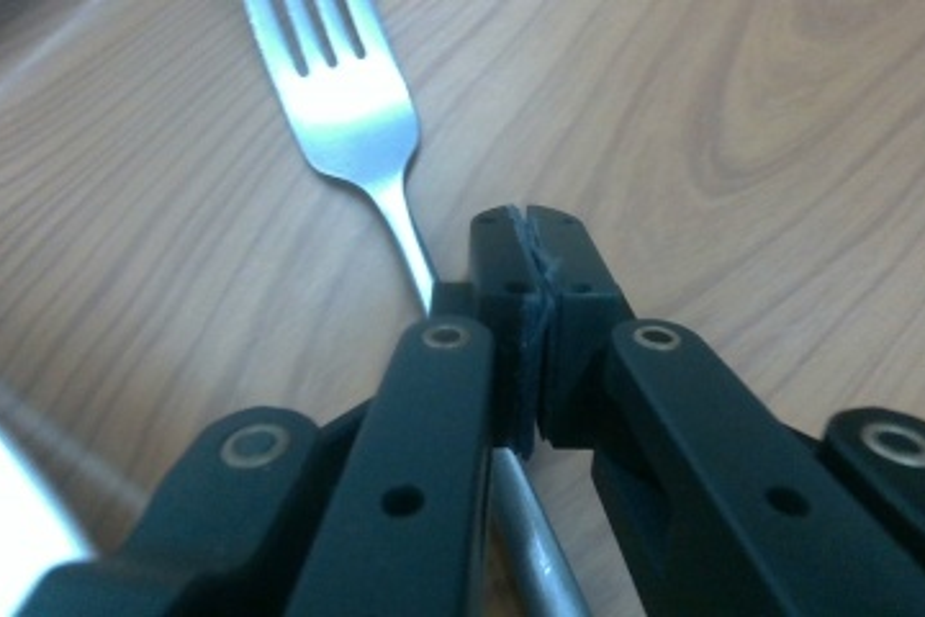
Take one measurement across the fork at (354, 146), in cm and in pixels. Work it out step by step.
Physical size ≈ 2.2 cm
Opposite edges: (312, 164), (417, 122)
Size in the image = √((417 - 312)² + (164 - 122)²) = 113 px
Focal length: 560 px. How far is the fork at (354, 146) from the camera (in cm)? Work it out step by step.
Depth = focal length × physical size / size in the image = 560 × 2.2 / 113 = 10.9 cm
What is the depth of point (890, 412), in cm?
6.6
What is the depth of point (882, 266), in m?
0.124
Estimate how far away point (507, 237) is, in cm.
9.5
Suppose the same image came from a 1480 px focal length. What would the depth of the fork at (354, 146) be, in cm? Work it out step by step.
Depth = focal length × physical size / size in the image = 1480 × 2.2 / 113 = 28.8 cm
